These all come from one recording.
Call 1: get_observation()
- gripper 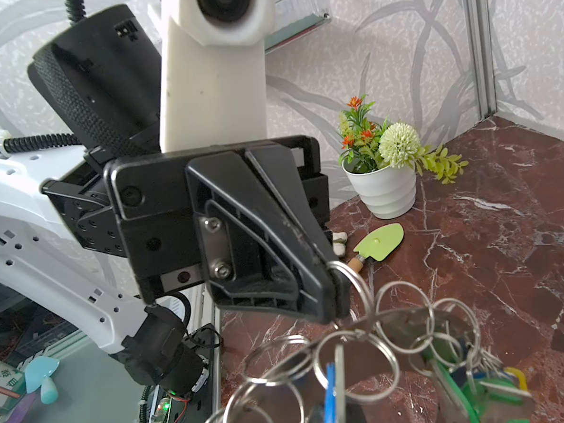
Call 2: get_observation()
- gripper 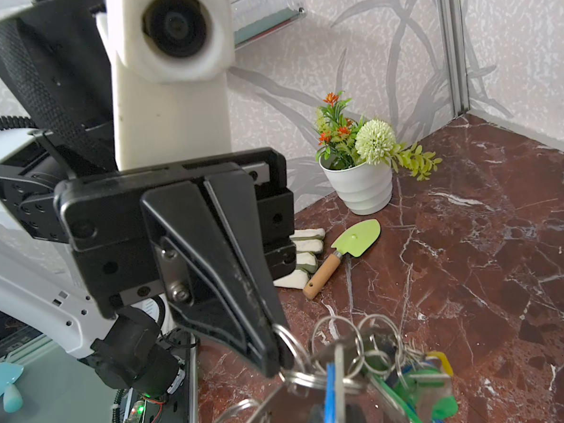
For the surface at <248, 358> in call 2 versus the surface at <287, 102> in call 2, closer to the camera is the surface at <248, 358> in call 2.
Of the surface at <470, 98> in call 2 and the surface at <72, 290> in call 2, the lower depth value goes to the surface at <72, 290> in call 2.
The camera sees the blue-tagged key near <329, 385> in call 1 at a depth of 8.0 centimetres.
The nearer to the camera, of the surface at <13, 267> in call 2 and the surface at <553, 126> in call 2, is the surface at <13, 267> in call 2.
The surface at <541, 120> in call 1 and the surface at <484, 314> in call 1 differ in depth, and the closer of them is the surface at <484, 314> in call 1.
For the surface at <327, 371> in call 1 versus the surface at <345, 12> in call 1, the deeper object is the surface at <345, 12> in call 1.
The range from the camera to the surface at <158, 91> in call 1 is 20.4 centimetres.
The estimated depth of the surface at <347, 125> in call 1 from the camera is 56.8 centimetres.
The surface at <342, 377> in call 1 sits 7.8 centimetres from the camera.
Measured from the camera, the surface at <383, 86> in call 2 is 72.2 centimetres away.
